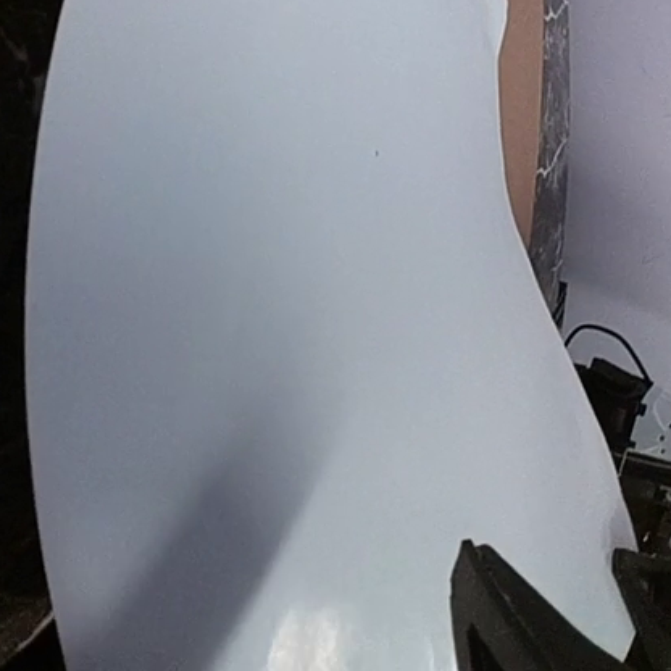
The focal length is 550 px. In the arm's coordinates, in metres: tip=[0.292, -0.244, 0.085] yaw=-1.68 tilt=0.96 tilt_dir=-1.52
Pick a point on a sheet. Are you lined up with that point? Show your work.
Sheet: pixel (273, 300)
Spot straight below the gripper: (143, 493)
Gap right in the image ≈ 0.050 m
Gap up in the image ≈ 0.034 m
Image right, in the arm's axes = (cos(yaw), sin(yaw)) = (cos(-1.68), sin(-1.68)) = (-0.109, -0.994)
Image up, in the arm's axes = (-sin(yaw), cos(yaw)) = (0.994, -0.109)
Move = gap right × image right + gap up × image up = 0.050 × (-0.109, -0.994) + 0.034 × (0.994, -0.109) = (0.028, -0.053) m
Goal = tip + move = (0.292, -0.244) + (0.028, -0.053) = (0.320, -0.297) m
Distance to move = √(0.028² + (-0.053)²) = 0.060 m
Lined up (within 0.02 m)? 0.060 ≥ 0.02, so no
